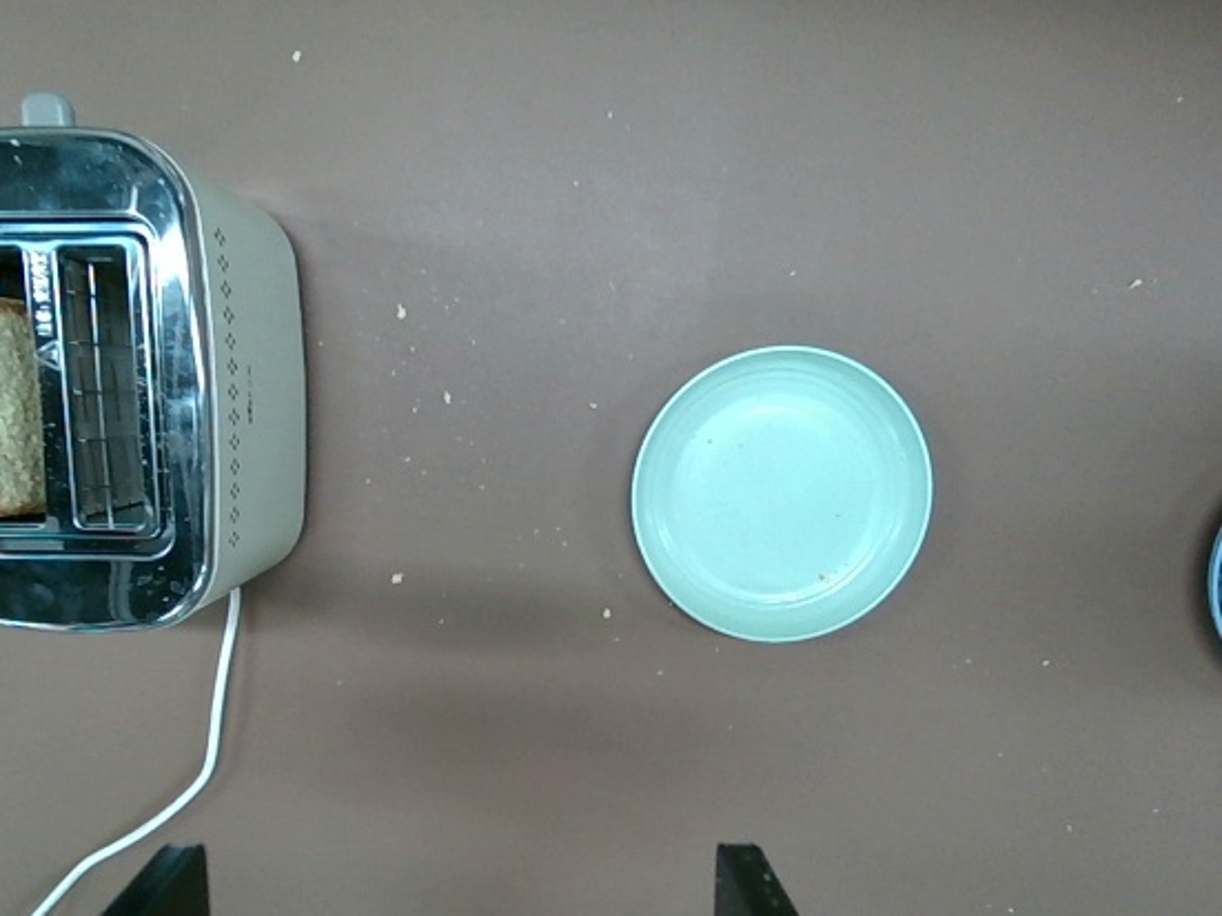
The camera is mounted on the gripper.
Query: For someone looking through this camera's viewfinder, is the toaster on their left or right?
Result: left
Query: If the toaster were knocked straight sideways toward the closer of the photo's left and right edges, which edge would it head for, left or right?
Result: left
